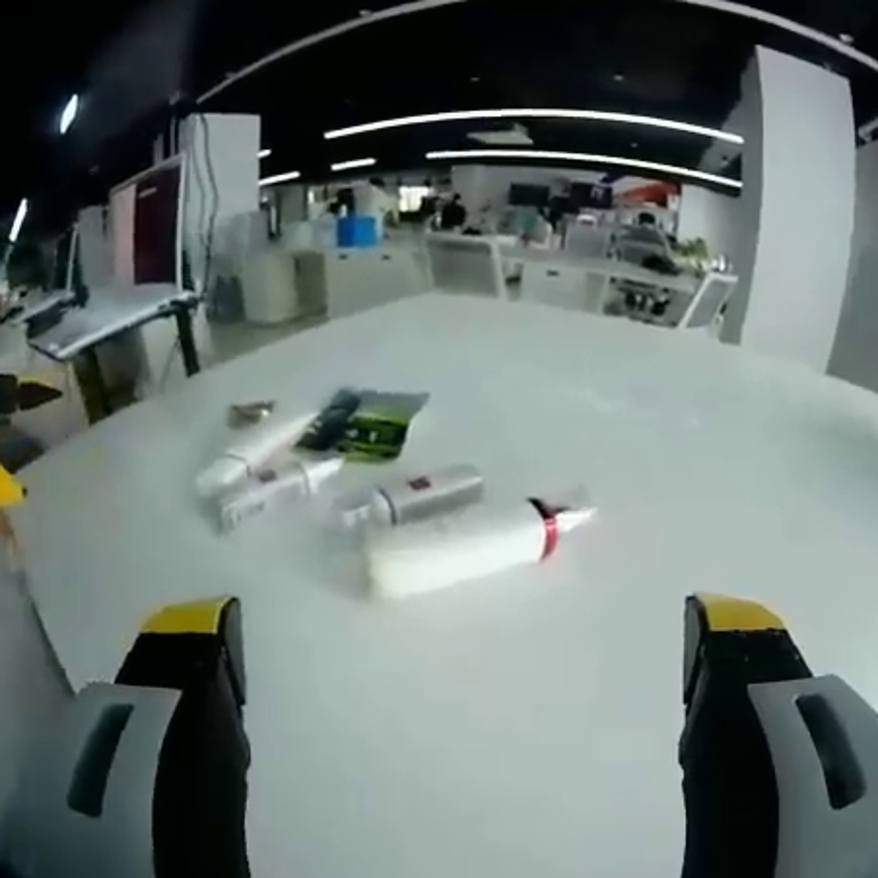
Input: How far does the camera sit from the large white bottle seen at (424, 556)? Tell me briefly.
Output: Roughly 24.4 centimetres.
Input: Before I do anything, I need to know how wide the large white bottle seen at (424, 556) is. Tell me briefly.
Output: 4.7 centimetres
